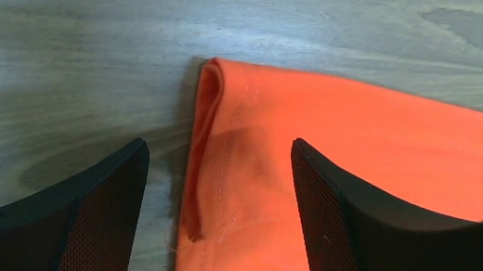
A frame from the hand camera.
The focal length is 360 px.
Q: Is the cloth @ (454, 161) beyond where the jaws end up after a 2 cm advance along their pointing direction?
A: yep
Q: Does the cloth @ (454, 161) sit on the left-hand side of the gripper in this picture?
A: nope
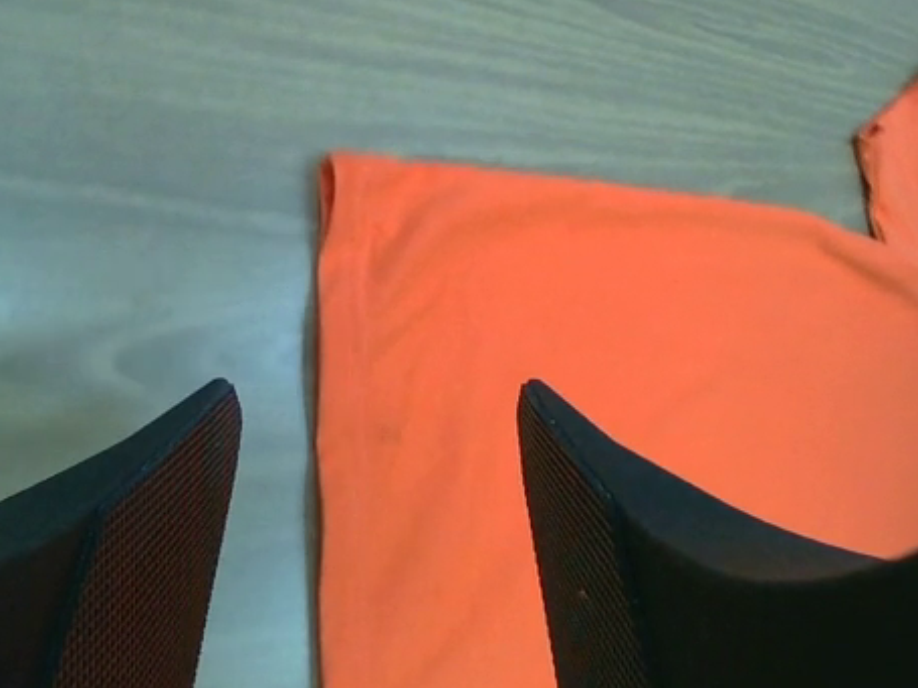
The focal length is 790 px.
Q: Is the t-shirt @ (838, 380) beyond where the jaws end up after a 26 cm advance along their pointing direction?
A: nope
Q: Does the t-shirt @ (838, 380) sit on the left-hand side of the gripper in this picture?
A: nope
